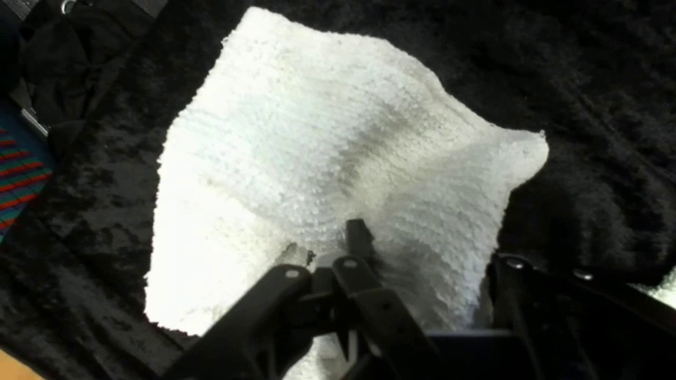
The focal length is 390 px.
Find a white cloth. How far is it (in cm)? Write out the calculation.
Location: (296, 132)
Edge pixels: (161, 155), (496, 239)
Apparent size = √((496 - 161)² + (239 - 155)²) = 345 px
True size ≈ 13.0 cm
Distance from the camera = focal length · true size / apparent size = 390 · 13.0 / 345 = 14.7 cm
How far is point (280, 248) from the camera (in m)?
0.160
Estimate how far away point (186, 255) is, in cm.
16.2
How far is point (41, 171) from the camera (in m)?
1.047
